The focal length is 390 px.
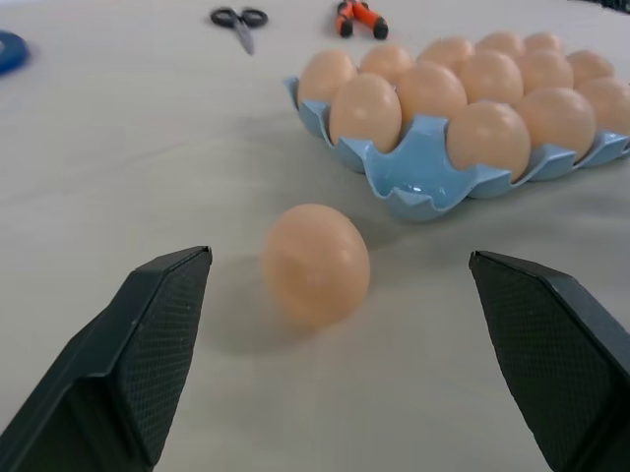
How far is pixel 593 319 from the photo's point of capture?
64 mm

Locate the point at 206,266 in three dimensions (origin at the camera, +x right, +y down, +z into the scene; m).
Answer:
(-0.028, 0.008, 0.101)

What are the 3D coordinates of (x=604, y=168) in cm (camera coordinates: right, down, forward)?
(19.3, -4.6, 25.2)

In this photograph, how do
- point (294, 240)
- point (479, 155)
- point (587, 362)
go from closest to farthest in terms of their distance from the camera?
point (587, 362), point (294, 240), point (479, 155)

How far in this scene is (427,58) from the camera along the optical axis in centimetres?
24.4

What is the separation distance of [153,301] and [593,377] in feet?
0.240

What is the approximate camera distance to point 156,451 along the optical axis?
0.067m

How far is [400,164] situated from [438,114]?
3.5cm

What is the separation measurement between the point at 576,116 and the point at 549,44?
4.32 inches

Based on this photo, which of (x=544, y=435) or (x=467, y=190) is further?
(x=467, y=190)

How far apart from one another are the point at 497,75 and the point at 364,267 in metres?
0.151

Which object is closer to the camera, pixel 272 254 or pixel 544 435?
pixel 544 435

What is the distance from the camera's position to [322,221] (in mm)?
142

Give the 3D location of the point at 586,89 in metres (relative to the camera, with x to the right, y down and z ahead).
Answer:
(0.163, -0.089, 0.228)

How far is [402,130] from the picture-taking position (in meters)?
0.212

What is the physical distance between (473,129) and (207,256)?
155mm

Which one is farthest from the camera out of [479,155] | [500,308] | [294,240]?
[479,155]

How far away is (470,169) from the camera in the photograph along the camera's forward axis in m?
0.190

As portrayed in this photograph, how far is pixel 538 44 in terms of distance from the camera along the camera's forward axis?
277 millimetres

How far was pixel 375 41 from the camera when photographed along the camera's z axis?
0.423 metres

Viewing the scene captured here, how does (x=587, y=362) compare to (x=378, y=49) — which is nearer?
(x=587, y=362)

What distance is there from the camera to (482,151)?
19.3 cm
